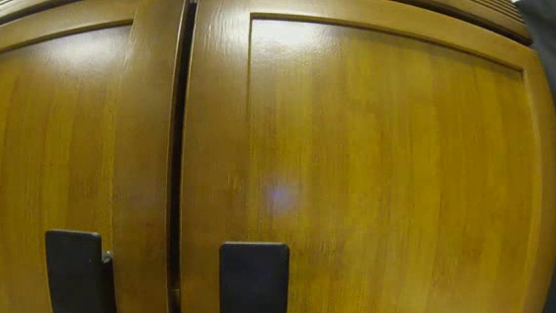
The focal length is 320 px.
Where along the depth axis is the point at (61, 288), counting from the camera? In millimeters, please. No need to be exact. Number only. 116
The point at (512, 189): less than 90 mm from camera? no
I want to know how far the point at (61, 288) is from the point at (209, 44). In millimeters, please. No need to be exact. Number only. 163
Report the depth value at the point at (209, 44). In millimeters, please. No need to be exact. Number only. 162
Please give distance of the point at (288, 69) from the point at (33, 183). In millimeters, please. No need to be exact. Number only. 164
